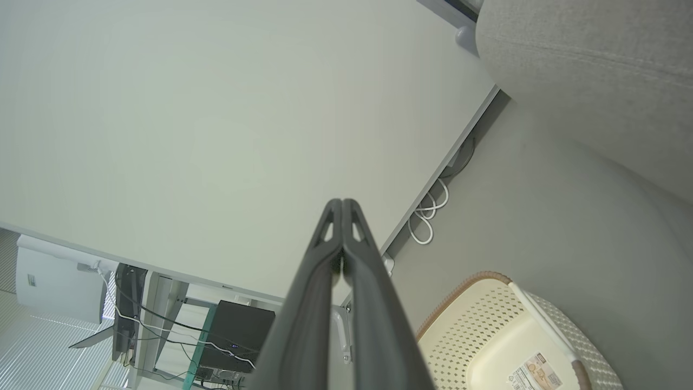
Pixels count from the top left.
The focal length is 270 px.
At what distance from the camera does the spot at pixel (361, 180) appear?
74.2 centimeters
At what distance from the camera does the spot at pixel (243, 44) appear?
54.8 centimeters
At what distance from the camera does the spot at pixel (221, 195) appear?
71.6 centimeters
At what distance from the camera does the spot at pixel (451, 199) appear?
77.2 centimeters
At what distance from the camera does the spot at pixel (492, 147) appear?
70.0 centimeters
